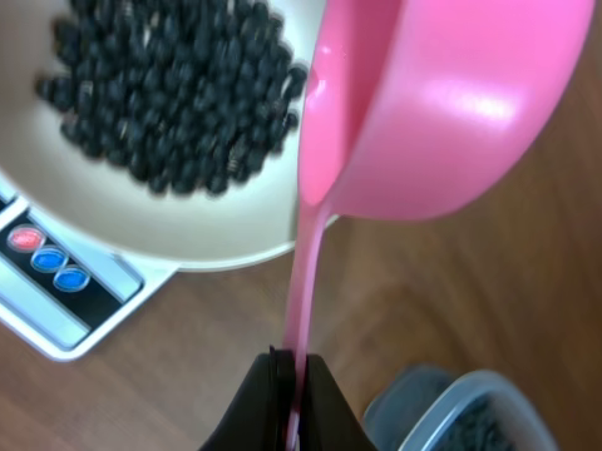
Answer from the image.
The surface at [341, 283] closer than the surface at [45, 305]? Yes or no?
No.
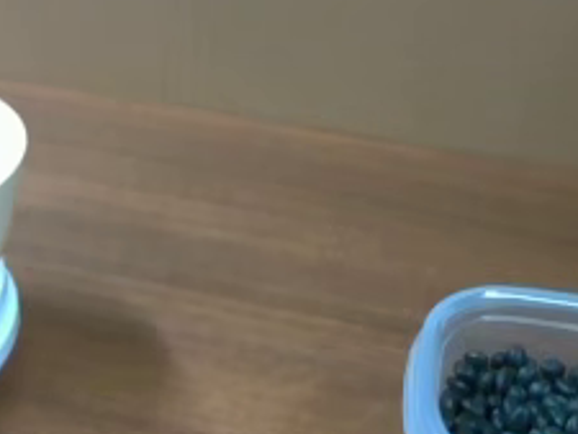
The surface at [396, 157] closer than the surface at [437, 422]? Yes or no?
No.
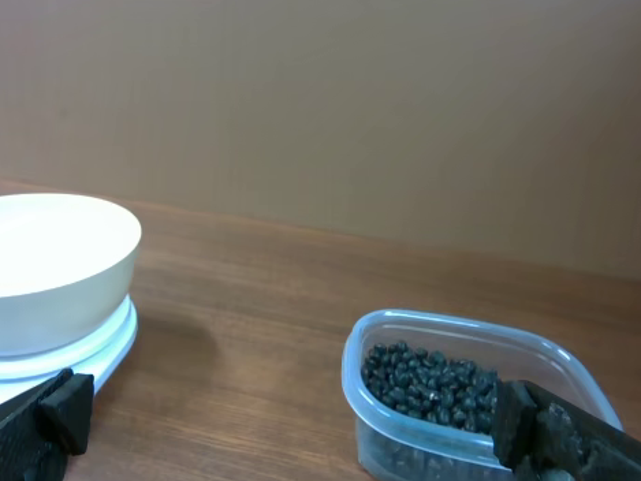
The surface at [617, 235] closer than the surface at [492, 357]? Yes or no?
No.
